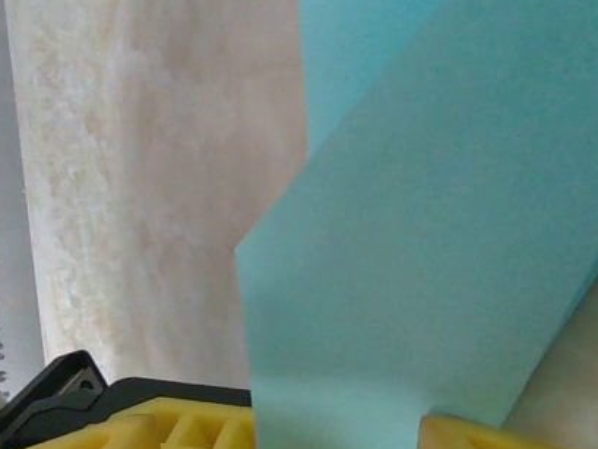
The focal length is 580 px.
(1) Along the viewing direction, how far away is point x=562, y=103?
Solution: Somewhere near 72 millimeters.
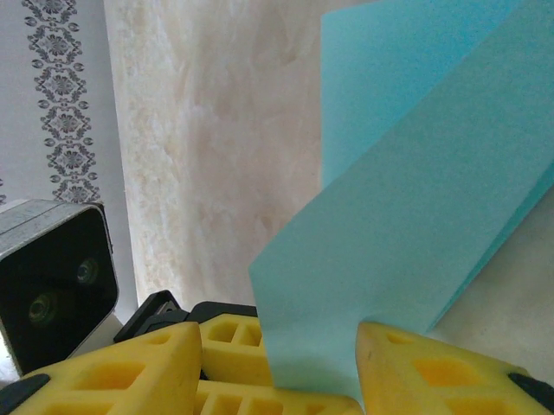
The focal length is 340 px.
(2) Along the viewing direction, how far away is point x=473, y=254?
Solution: Somewhere near 79 millimeters.
